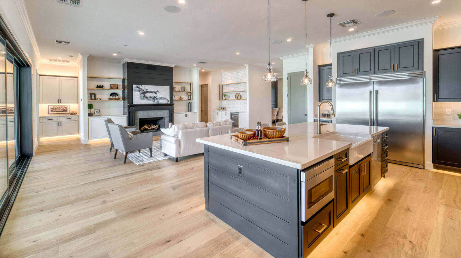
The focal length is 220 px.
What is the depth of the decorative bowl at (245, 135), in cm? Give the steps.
Edges: (237, 134), (253, 134)
Physical size ≈ 16.8 cm
Size in pixels = 253 - 237 = 16 px
Distance from the camera = focal length * physical size / size in pixels = 220 * 16.8 / 16 = 231.0 cm
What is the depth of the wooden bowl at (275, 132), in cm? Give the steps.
Edges: (262, 131), (285, 130)
Physical size ≈ 24.1 cm
Size in pixels = sqrt((285 - 262)^2 + (131 - 130)^2) = 23 px
Distance from the camera = focal length * physical size / size in pixels = 220 * 24.1 / 23 = 230.5 cm
